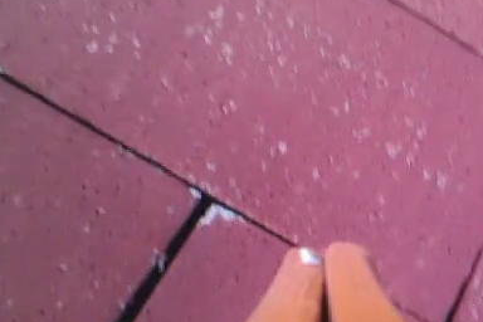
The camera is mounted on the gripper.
Question: Gripper needs to go left or right to reach the brick joint at (245,218)?
Answer: Should be left.

Question: How much more must the gripper move forward for its fingers to be level with the brick joint at (245,218)?
Answer: Still 124 millimeters.

